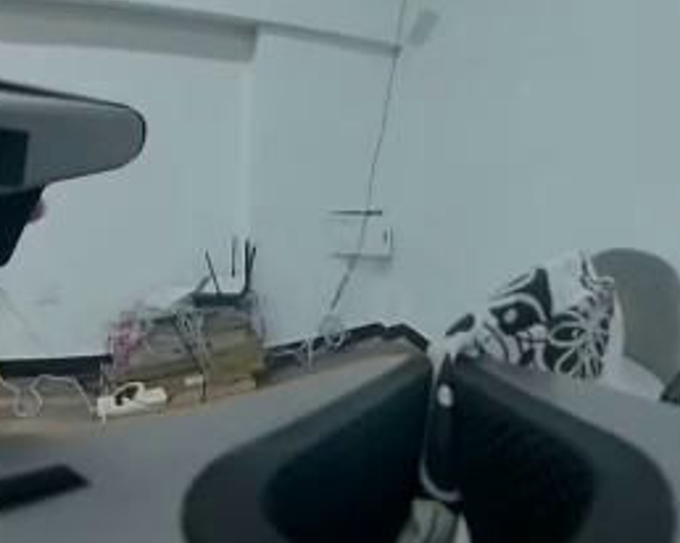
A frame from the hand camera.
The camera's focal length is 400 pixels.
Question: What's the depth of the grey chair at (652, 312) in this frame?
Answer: About 0.83 m

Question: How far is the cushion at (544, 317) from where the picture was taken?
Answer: About 0.12 m

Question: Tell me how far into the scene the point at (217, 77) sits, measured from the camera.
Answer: About 1.56 m

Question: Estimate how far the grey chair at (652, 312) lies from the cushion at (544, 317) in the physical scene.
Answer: About 1.01 m

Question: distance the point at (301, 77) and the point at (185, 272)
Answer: About 0.99 m

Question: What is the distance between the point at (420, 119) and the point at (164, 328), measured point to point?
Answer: About 1.41 m

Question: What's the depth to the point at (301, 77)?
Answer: About 1.61 m

